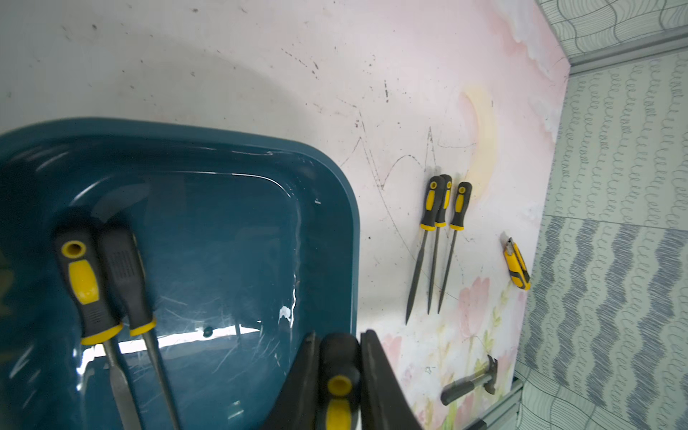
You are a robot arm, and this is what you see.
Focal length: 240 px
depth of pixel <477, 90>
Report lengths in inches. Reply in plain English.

Measured from the camera, pixel <477, 90> is 13.3 inches away.

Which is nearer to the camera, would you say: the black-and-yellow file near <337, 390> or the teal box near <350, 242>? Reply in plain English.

Between the black-and-yellow file near <337, 390> and the teal box near <350, 242>, the lens is nearest to the black-and-yellow file.

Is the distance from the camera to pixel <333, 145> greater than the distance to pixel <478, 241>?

no

